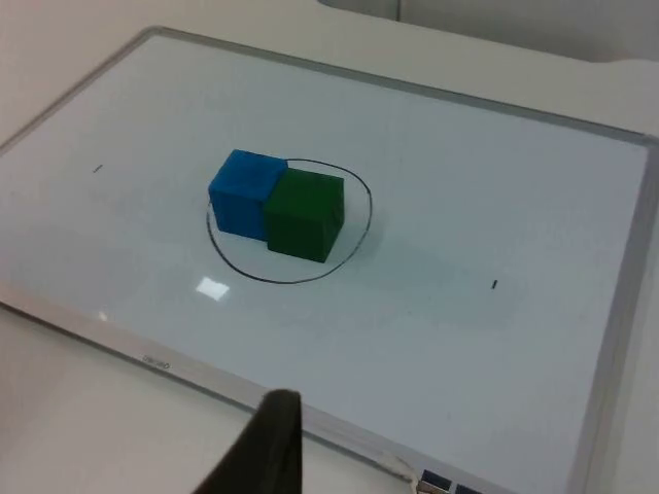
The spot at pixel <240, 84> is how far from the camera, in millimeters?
665 mm

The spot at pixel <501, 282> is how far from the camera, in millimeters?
473 mm

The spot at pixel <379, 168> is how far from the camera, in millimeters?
566 mm

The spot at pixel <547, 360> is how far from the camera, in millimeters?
428 mm

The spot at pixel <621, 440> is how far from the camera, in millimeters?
393 mm

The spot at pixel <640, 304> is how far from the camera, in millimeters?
459 mm

